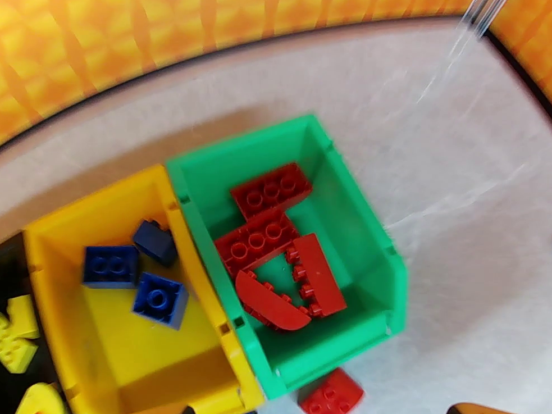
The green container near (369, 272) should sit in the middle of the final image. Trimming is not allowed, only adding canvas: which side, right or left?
right
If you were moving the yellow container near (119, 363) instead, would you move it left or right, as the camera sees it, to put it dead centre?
right
